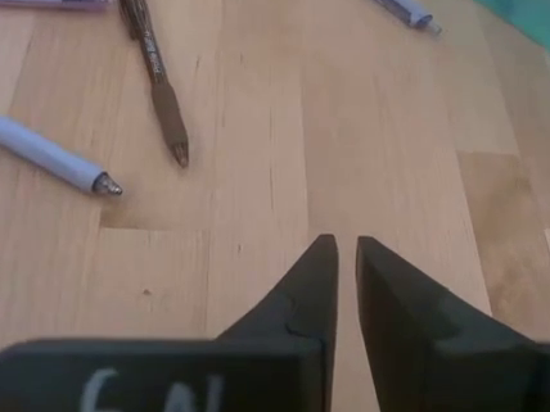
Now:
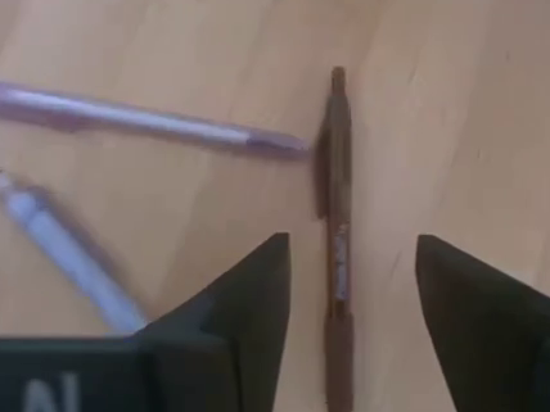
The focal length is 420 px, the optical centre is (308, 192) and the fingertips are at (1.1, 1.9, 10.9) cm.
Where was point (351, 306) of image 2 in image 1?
[168, 79]
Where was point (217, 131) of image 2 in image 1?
out of view
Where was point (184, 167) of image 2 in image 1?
[12, 26]
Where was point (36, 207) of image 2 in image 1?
out of view
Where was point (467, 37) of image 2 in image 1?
out of view
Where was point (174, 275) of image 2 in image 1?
[18, 100]
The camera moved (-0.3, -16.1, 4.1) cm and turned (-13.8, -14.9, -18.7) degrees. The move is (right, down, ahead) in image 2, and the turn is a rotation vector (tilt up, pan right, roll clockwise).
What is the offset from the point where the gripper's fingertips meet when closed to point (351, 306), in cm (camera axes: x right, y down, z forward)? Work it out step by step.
Match in image 1: (168, 79)
Lens distortion: small
Without the rotation = (168, 79) rotated by (13.8, 14.9, 18.7) degrees = (335, -56)
Disparity in y = -56 − 306 = -362 px
Pixels from centre = -56 − 192 = -248 px
Depth = (focal length × move down − pixels from centre × move ahead) / disparity = (420 × (-16.1) − (-248) × 4.1) / (-362) = (-6762 − (-1016.8)) / (-362) = -5745.2 / (-362) = 15.9 cm
Right of the camera = (x − centre x) × depth / focal length = (351 − 308) × 15.9 / 420 = 1.6 cm
Down from the camera = (y − centre y) × depth / focal length = (306 − 192) × 15.9 / 420 = 4.3 cm
From the fingertips = (right, down, depth) − fingertips = (1.6, 4.3, 15.9) − (1.1, 1.9, 10.9) = (0.5, 2.4, 5.0) cm
Is that point where the fingertips would close? no
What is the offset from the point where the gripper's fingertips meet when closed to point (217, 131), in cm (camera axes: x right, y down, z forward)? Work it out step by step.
Match in image 1: out of view, so can't triangulate
Depth ≈ 16.1 cm
Right of the camera = (x − centre x) × depth / focal length = (217 − 308) × 16.1 / 420 = -3.5 cm
Down from the camera = (y − centre y) × depth / focal length = (131 − 192) × 16.1 / 420 = -2.3 cm
From the fingertips = (right, down, depth) − fingertips = (-3.5, -2.3, 16.1) − (1.1, 1.9, 10.9) = (-4.6, -4.2, 5.2) cm
Is that point where the fingertips would close? no
